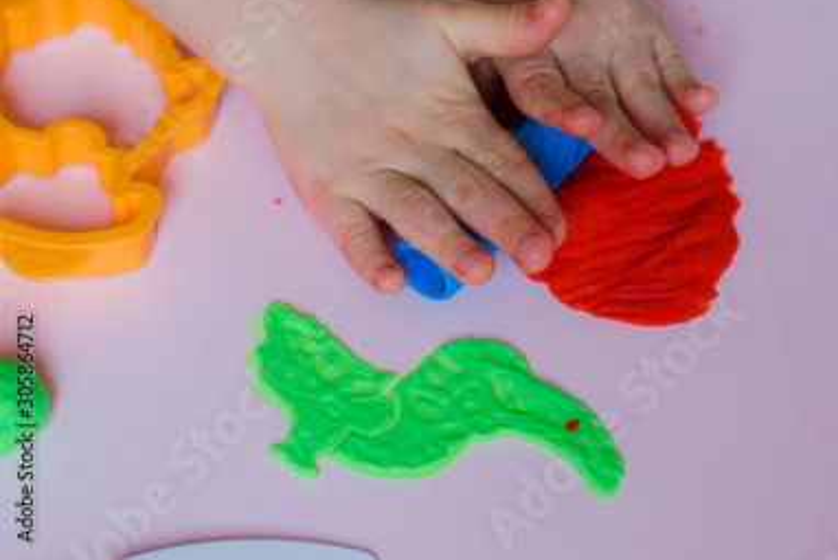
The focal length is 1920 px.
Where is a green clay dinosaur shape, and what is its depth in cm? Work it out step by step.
Position in the image: (413, 405)
Endpoints: (255, 378), (610, 440)
Size in pixels = √((610 - 255)² + (440 - 378)²) = 360 px
Physical size ≈ 11.5 cm
Depth = focal length · physical size / size in pixels = 1920 · 11.5 / 360 = 61.3 cm
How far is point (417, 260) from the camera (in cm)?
63.7
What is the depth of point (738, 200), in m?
0.656
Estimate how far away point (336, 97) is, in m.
0.651
